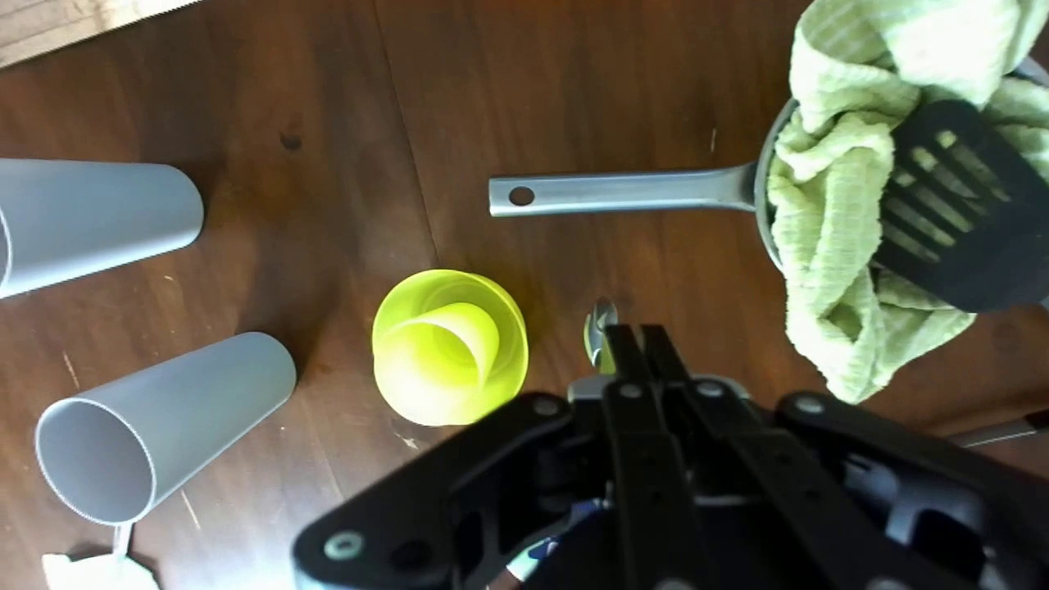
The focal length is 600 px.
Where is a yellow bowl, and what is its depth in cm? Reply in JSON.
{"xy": [449, 365], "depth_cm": 48.8}
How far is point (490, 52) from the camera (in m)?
0.428
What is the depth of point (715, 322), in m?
0.443
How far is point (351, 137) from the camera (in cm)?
46.6
